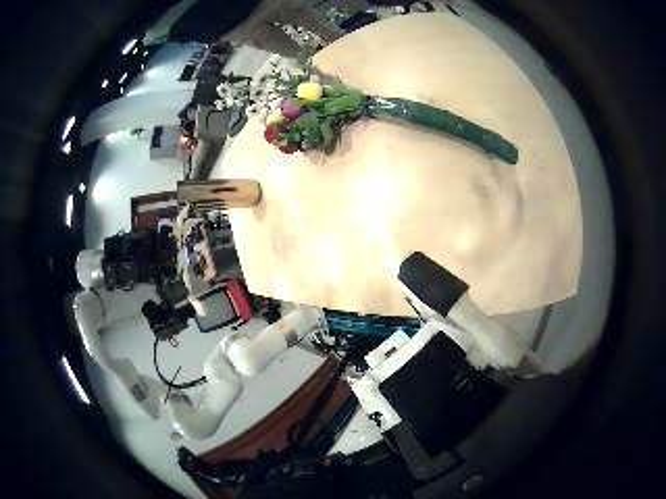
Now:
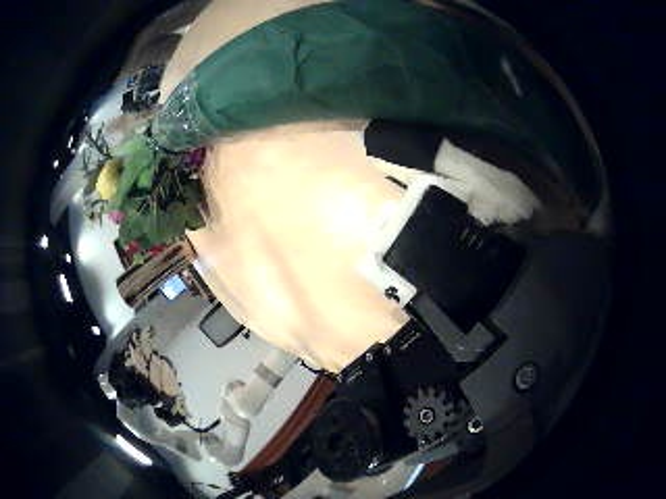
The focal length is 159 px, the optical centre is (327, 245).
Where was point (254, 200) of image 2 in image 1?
[387, 142]
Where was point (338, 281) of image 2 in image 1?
[419, 176]
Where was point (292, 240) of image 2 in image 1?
[402, 158]
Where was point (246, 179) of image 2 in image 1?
[385, 134]
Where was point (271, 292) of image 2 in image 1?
[363, 201]
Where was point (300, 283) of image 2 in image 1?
[396, 183]
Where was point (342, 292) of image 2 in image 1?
[420, 182]
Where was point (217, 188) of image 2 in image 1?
[357, 136]
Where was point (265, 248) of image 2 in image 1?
[380, 165]
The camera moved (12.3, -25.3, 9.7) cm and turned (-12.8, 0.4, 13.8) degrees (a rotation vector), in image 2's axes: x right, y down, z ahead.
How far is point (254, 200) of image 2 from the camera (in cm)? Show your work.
In image 1: (387, 142)
Lens distortion: too large to triangulate
Depth by eye ≈ 12.7 cm
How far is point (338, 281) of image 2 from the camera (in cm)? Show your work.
In image 1: (419, 176)
Lens distortion: too large to triangulate
Depth by eye ≈ 12.6 cm
